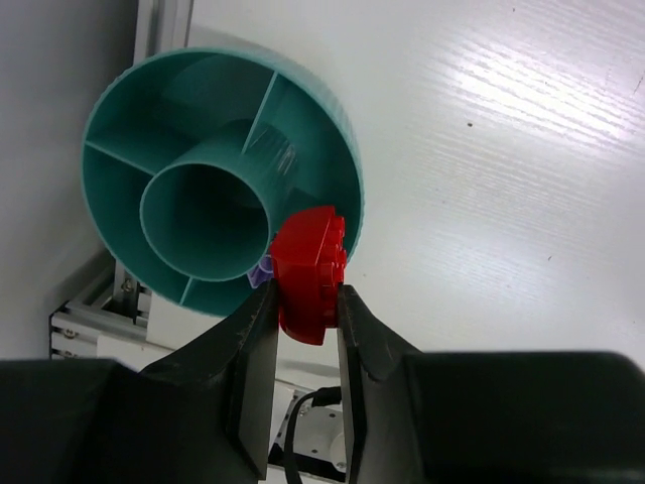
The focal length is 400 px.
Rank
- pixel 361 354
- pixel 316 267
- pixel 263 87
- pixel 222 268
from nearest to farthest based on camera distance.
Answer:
pixel 361 354 → pixel 316 267 → pixel 222 268 → pixel 263 87

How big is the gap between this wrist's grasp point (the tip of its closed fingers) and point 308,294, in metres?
0.01

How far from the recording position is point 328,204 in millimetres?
269

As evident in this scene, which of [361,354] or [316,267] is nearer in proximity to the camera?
[361,354]

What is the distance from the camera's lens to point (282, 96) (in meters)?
0.22

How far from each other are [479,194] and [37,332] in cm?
40.8

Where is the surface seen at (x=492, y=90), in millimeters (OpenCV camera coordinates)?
(109, -100, 257)

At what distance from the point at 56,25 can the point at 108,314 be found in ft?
0.82

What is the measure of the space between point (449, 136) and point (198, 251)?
0.18 m

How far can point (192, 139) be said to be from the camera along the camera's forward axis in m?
0.26

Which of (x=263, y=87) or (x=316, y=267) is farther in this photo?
(x=263, y=87)

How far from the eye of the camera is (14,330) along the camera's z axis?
1.106ft

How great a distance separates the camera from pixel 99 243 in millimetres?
414

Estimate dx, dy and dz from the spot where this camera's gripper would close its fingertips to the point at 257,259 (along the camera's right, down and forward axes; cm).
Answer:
(-2.6, -1.0, 4.1)

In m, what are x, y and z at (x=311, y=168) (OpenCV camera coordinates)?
(-0.010, -0.049, 0.265)

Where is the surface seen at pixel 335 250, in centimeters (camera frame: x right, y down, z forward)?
(0.3, 0.3, 14.2)

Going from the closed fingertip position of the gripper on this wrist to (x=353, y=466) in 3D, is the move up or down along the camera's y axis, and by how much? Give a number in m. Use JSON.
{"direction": "down", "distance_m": 0.029}

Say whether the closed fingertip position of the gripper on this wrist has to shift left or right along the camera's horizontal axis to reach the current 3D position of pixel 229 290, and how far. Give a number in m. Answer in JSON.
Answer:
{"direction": "left", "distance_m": 0.055}

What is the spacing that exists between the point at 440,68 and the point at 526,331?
0.23 metres

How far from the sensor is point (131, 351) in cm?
37.1

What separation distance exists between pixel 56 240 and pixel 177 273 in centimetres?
18.9

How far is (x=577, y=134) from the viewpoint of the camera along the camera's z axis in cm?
26.6

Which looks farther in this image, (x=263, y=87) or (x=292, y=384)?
(x=292, y=384)

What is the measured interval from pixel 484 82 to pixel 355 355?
0.24 m

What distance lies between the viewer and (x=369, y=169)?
0.29 metres

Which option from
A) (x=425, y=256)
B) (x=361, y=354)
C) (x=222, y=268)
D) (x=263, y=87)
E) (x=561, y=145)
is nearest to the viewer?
(x=361, y=354)

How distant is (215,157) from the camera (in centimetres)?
17.2
